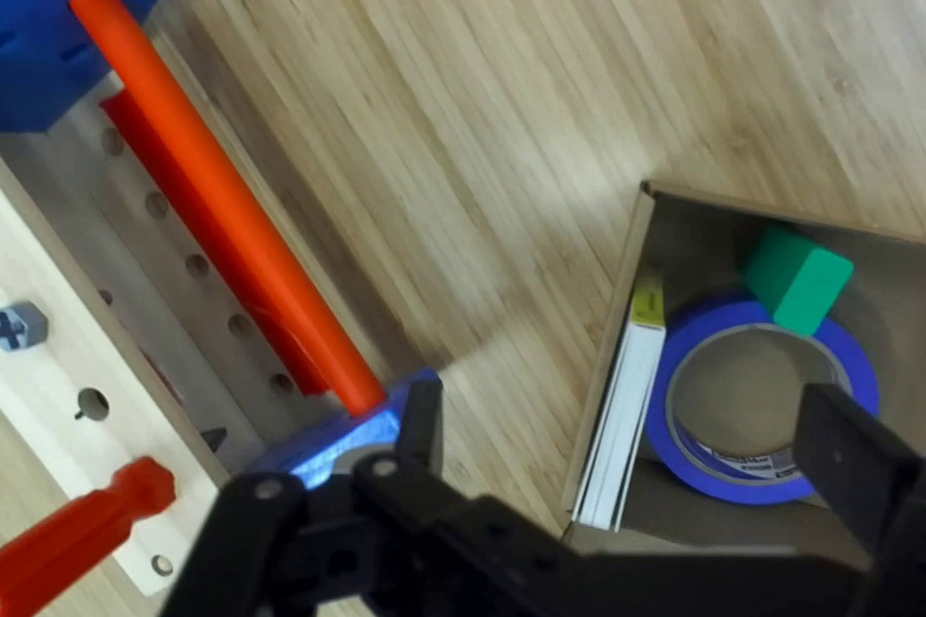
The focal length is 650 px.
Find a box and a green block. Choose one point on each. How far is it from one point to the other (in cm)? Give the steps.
Box: at (622, 419), depth ≈ 23.7 cm
Green block: at (800, 282), depth ≈ 22.3 cm
Offset across the image ≈ 7.6 cm
Depth offset = 23.7 - 22.3 = 1.4 cm
Total distance = √(offset across the image² + depth offset²) = √(7.6² + 1.4²) = 7.7 cm
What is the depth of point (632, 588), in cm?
8.1
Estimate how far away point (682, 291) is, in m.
0.32
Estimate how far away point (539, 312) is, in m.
0.34
